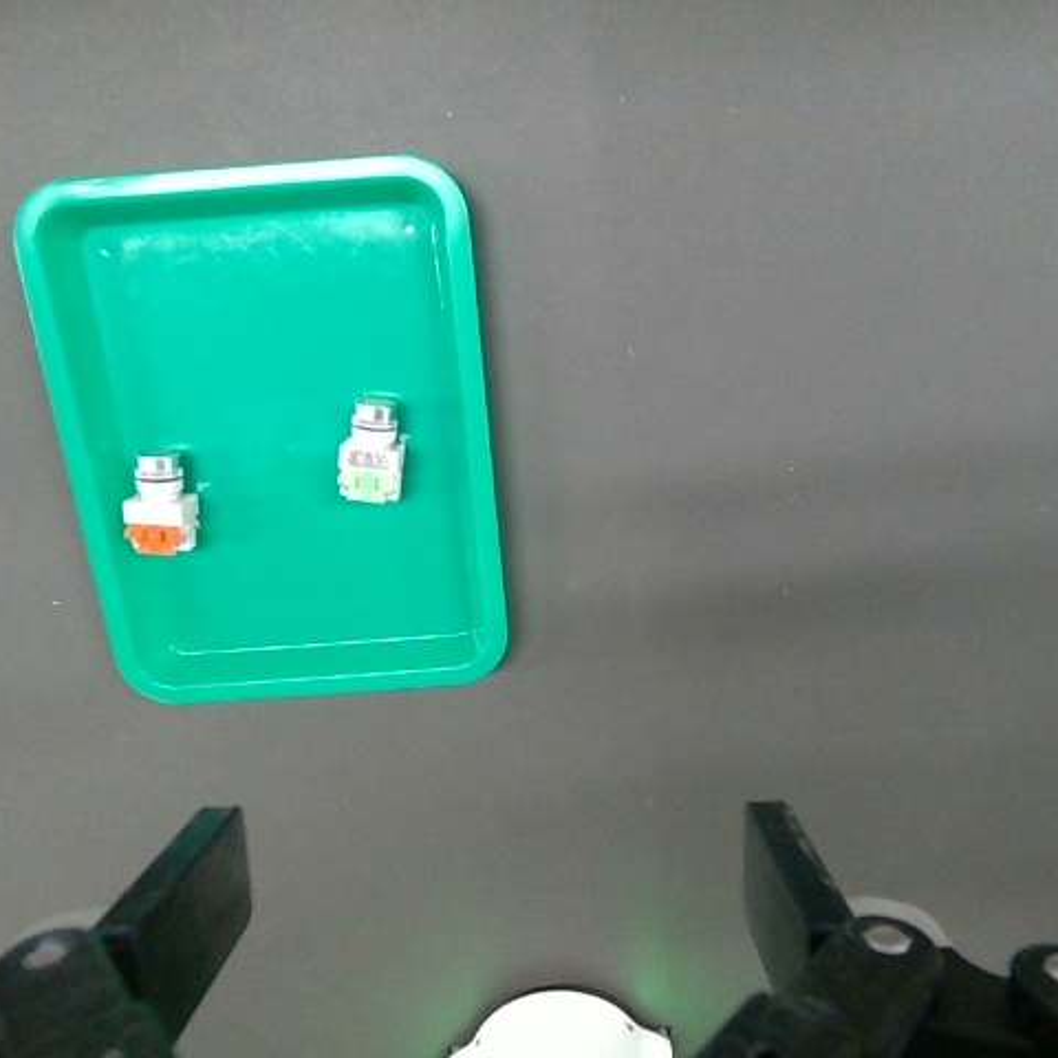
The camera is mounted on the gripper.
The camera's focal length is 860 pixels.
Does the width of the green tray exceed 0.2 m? yes
